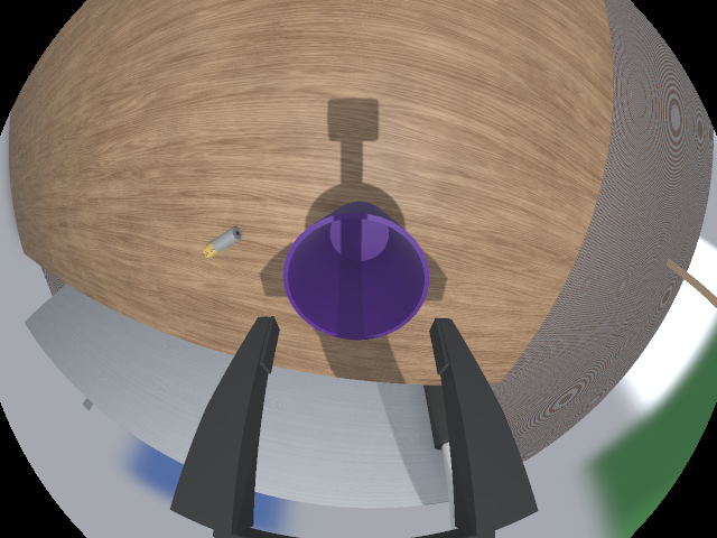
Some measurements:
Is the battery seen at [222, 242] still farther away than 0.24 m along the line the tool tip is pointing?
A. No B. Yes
A.
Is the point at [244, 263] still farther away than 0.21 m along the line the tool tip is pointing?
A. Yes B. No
B.
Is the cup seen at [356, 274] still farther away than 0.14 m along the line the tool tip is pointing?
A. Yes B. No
B.
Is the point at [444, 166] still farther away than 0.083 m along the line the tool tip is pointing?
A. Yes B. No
A.
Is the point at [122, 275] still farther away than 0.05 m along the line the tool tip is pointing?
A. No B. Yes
B.
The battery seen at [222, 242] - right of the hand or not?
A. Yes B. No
B.
